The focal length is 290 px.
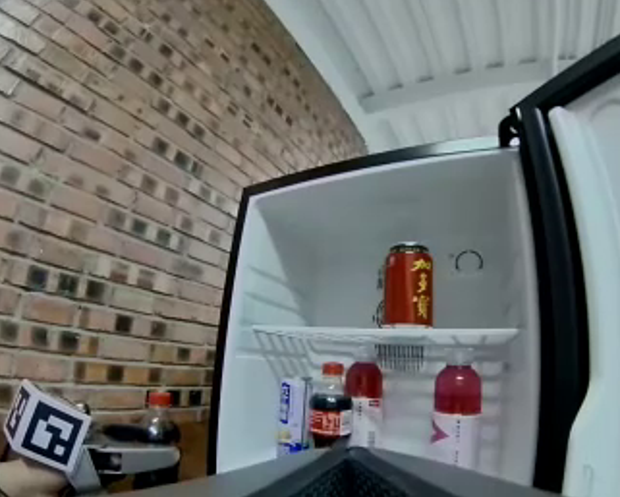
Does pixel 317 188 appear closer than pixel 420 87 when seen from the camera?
Yes

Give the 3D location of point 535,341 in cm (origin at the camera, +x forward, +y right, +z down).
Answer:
(20.0, 19.8, 7.5)

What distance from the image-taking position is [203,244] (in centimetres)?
88.0

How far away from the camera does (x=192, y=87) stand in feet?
2.902

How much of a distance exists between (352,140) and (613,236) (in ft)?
5.818

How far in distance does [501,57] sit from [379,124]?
985 mm

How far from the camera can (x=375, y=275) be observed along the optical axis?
53.1cm

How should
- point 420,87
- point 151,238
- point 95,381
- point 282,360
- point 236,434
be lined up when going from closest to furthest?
1. point 236,434
2. point 282,360
3. point 95,381
4. point 151,238
5. point 420,87

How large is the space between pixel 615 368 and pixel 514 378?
171mm

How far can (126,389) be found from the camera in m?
0.616

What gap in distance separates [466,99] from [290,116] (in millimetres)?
1271

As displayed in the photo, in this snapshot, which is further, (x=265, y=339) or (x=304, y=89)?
(x=304, y=89)

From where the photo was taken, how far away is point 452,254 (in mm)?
464

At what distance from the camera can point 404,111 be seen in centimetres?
197.8

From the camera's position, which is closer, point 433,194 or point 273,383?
point 433,194

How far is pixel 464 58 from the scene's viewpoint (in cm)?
160.6

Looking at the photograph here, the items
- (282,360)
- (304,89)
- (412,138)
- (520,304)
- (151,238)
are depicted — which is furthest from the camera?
(412,138)

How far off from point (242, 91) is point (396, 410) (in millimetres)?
1130

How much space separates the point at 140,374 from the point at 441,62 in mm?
2221

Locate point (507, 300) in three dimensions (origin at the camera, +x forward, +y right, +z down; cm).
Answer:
(32.9, 26.1, 6.1)

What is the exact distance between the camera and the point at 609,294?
12.8 cm

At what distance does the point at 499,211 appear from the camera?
36.6 cm

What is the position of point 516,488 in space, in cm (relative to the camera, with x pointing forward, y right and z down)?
(5.2, 5.7, 6.6)
